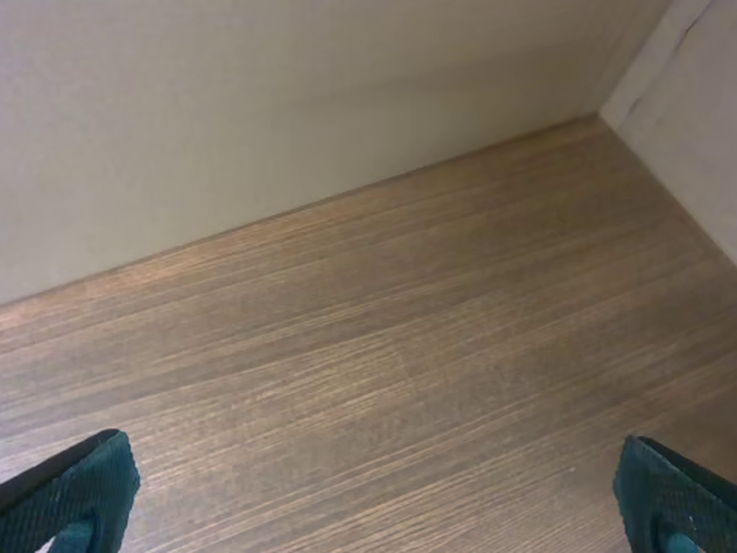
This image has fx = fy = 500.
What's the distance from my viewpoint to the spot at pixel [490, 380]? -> 38 cm.
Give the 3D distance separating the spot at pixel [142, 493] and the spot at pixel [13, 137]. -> 23 cm.
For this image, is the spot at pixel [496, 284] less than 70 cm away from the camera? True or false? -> True.
